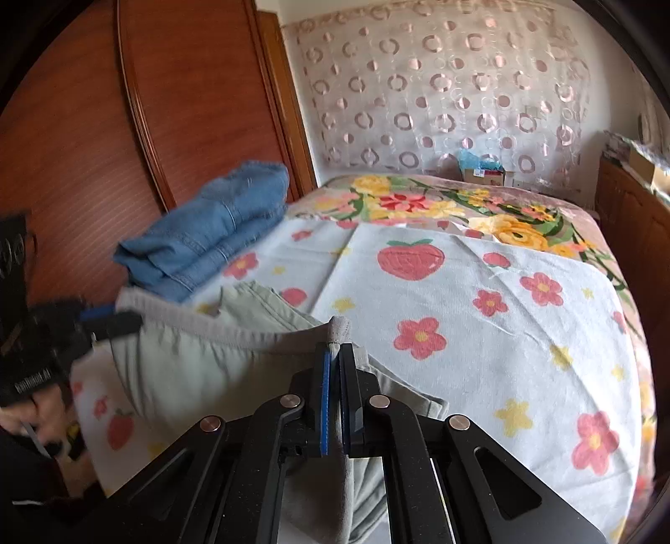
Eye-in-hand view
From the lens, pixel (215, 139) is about 81 centimeters away.
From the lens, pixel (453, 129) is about 140 centimeters away.
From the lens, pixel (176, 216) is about 31 centimeters away.
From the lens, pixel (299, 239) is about 39 centimeters away.
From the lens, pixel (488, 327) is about 20 centimeters away.
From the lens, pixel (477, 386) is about 16 centimeters away.
